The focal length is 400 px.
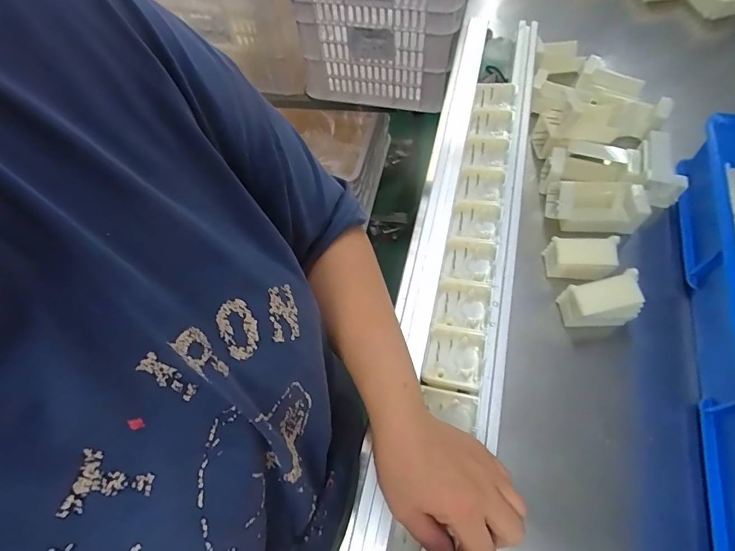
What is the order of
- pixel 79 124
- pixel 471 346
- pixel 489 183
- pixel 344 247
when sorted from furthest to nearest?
pixel 489 183, pixel 471 346, pixel 344 247, pixel 79 124

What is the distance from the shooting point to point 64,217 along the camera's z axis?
158 millimetres

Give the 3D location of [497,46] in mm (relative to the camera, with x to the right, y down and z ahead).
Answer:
(208, -366, 639)

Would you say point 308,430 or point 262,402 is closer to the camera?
point 262,402

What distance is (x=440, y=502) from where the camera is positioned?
0.264 metres

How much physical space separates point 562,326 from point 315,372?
1.325 ft

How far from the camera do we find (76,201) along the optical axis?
0.542ft

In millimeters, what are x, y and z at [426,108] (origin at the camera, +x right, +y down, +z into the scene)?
(145, -412, 991)

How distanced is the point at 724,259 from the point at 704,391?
0.165m

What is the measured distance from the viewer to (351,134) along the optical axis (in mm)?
1278

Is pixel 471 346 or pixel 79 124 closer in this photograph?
pixel 79 124

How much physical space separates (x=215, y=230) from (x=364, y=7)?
78.4cm

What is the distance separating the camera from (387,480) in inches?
11.11

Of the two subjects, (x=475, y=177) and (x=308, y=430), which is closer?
(x=308, y=430)

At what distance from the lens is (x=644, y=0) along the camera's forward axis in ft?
2.917

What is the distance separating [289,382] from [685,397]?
1.617 feet

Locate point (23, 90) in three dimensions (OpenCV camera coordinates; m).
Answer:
(-0.130, -0.070, 0.151)

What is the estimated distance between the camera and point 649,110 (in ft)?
2.137

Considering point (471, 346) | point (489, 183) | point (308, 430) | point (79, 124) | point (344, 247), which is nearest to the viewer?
point (79, 124)

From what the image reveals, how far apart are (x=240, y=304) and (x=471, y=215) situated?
30.2 centimetres

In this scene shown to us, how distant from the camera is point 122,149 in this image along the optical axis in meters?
0.177

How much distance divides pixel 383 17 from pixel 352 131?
47.9 centimetres

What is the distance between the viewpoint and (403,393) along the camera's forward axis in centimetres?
30.3
